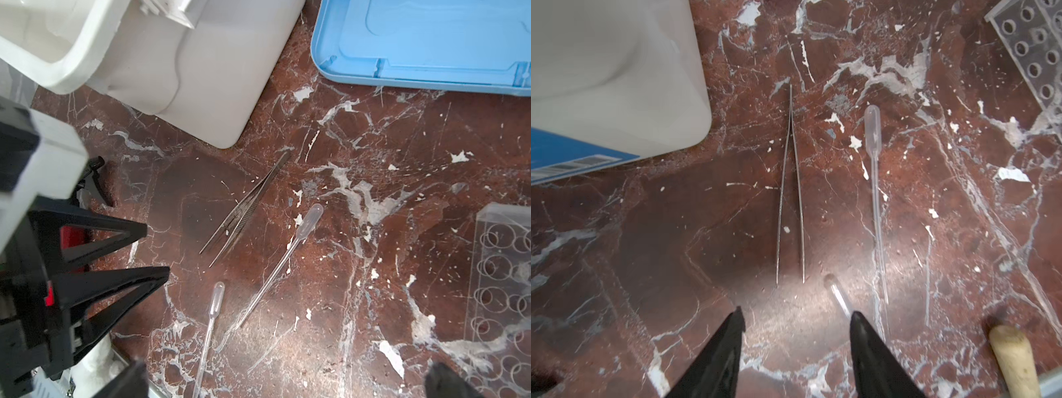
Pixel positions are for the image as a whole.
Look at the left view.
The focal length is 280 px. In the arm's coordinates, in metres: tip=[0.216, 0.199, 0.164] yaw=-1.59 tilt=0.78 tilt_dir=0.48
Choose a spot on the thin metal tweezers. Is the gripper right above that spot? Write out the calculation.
Thin metal tweezers: pixel (262, 186)
Going straight down, the gripper lands at: (359, 315)
Gap right in the picture ≈ -0.092 m
Gap up in the picture ≈ 0.116 m
Picture right, in the arm's axes = (cos(yaw), sin(yaw)) = (cos(-1.59), sin(-1.59)) = (-0.019, -1.000)
Picture up, in the arm's axes = (-sin(yaw), cos(yaw)) = (1.000, -0.019)
Move = gap right * picture right + gap up * picture up = -0.092 * (-0.019, -1.000) + 0.116 * (1.000, -0.019) = (0.118, 0.090) m
Goal = tip + move = (0.216, 0.199) + (0.118, 0.090) = (0.334, 0.289) m
Length of the move = sqrt(0.118^2 + 0.090^2) = 0.148 m
Lined up (within 0.02 m)? 0.148 >= 0.02, so no
